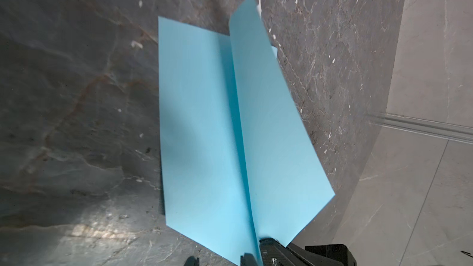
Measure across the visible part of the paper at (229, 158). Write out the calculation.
Physical size ≈ 15.0 cm
Edge pixels: (175, 21), (261, 237)
Size in the image = √((261 - 175)² + (237 - 21)²) = 232 px
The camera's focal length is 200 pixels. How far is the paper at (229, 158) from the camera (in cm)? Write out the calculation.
Distance from the camera = focal length × physical size / size in the image = 200 × 15.0 / 232 = 12.9 cm
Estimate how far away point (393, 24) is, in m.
0.392
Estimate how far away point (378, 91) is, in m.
0.479
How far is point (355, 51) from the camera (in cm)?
27.9
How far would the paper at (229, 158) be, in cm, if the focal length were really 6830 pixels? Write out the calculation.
Distance from the camera = focal length × physical size / size in the image = 6830 × 15.0 / 232 = 441.6 cm
